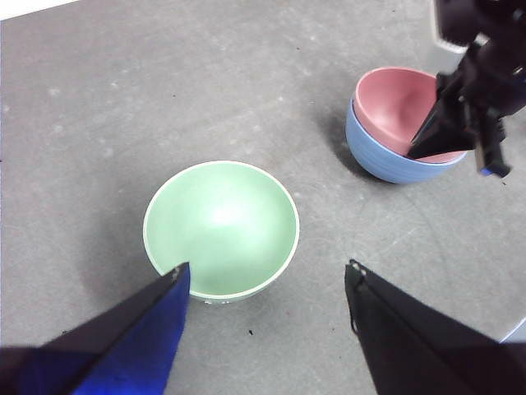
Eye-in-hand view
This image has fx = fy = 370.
Quick one: depth of the green bowl seen at (x=223, y=217), in cm?
43.2
How far does the green bowl seen at (x=223, y=217) sit to either side of the jaws, in cm? Count left as positive.
+5.3
alignment move for the red bowl seen at (x=395, y=98), in cm? Positive means left and up.
[-16.8, +2.2]
How far away is the blue bowl seen at (x=386, y=164) from the hand's fingertips, in cm?
33.1
From the fingertips, how far forward (along the gripper axis) is the red bowl seen at (x=395, y=98), in cm?
39.8
